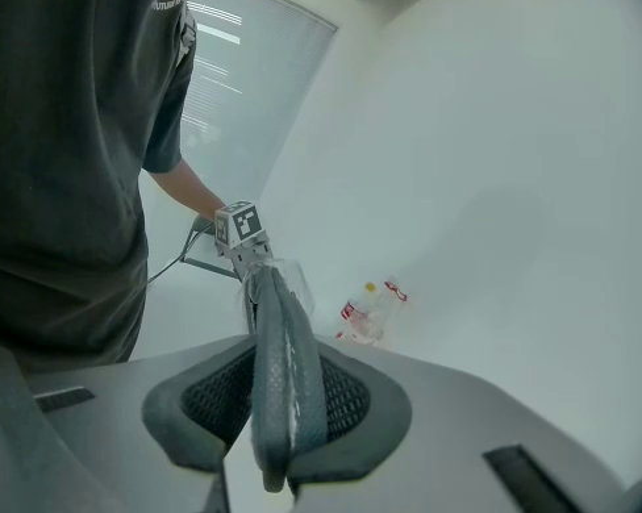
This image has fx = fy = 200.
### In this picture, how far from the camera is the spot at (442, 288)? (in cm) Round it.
43

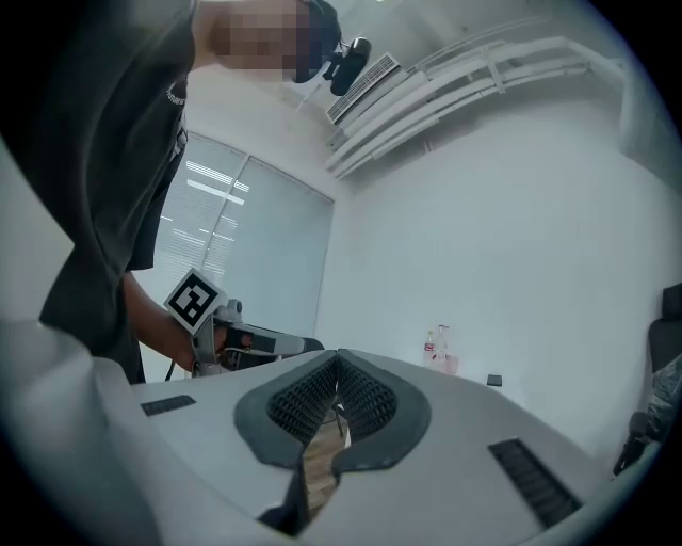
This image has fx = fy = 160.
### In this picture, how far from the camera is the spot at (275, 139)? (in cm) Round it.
147

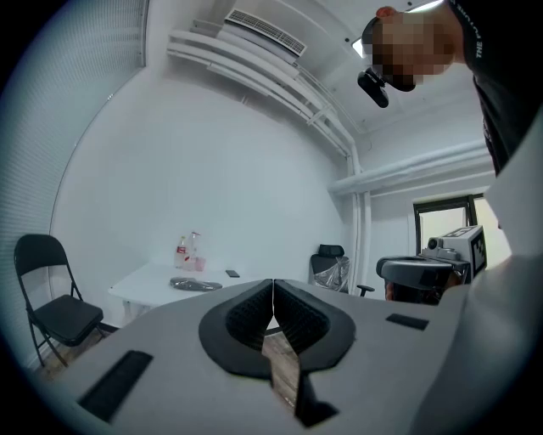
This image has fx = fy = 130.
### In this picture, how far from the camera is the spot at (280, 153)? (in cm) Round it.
152

